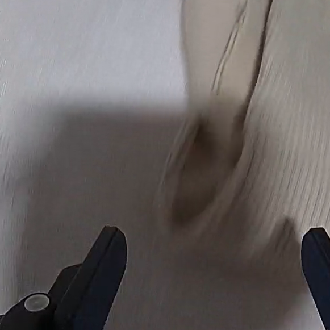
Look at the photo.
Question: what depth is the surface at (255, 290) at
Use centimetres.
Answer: 15.0 centimetres

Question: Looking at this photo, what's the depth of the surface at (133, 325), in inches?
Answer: 5.3 inches

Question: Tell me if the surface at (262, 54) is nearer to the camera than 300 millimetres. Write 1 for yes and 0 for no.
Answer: 1

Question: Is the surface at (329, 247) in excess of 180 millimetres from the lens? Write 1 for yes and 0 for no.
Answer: 0

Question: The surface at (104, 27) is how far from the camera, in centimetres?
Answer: 20.2 centimetres

